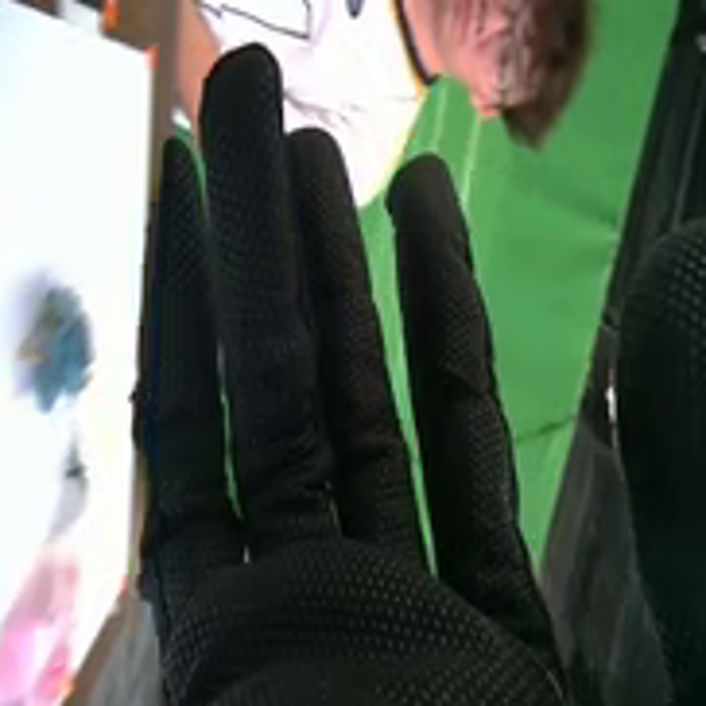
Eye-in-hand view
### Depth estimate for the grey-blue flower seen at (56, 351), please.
27.7cm.

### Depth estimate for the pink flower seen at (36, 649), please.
29.3cm.

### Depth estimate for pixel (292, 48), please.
73.4cm.

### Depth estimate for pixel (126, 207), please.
33.7cm.

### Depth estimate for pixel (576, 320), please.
126.3cm.

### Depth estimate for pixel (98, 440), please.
33.7cm.

